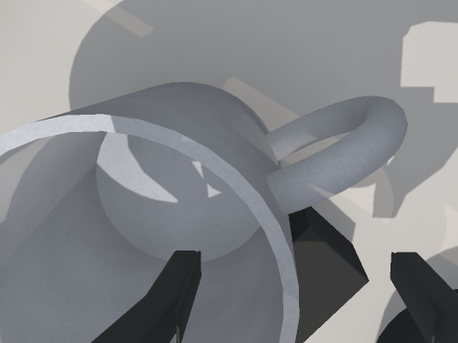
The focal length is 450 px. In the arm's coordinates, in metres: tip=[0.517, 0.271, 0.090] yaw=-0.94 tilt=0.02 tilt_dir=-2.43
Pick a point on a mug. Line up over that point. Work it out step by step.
Mug: at (138, 204)
Where the gripper would land: (295, 263)
Offset right in the picture ≈ -0.059 m
Offset up in the picture ≈ 0.011 m
Picture right, in the arm's axes = (cos(yaw), sin(yaw)) = (cos(-0.94), sin(-0.94)) = (0.590, -0.808)
Picture up, in the arm's axes = (-sin(yaw), cos(yaw)) = (0.808, 0.590)
Move = offset right × picture right + offset up × picture up = -0.059 × (0.590, -0.808) + 0.011 × (0.808, 0.590) = (-0.026, 0.054) m
Goal = tip + move = (0.517, 0.271) + (-0.026, 0.054) = (0.491, 0.325) m
Distance to move = √((-0.026)² + 0.054²) = 0.060 m
Lined up to begin with (within 0.02 m)? 0.060 ≥ 0.02, so no
